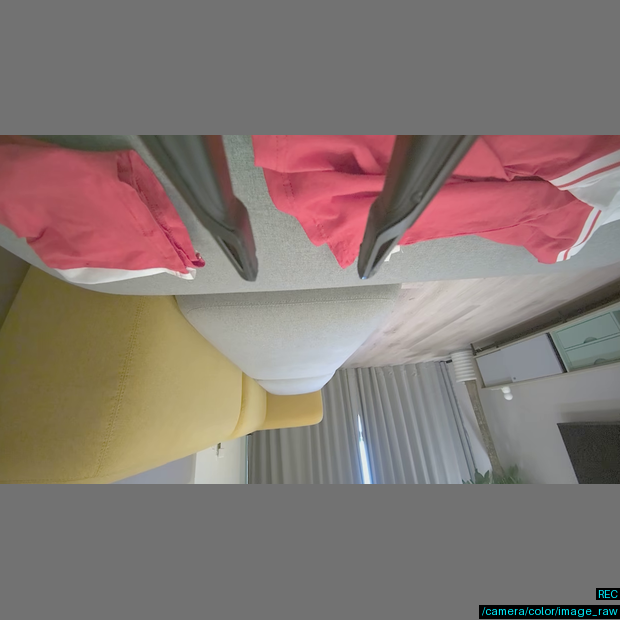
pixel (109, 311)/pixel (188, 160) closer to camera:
pixel (188, 160)
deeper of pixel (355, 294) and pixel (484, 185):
pixel (355, 294)
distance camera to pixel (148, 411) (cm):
52.7
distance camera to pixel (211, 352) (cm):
91.6
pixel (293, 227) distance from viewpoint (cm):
26.9
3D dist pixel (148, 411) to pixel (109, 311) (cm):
22.4
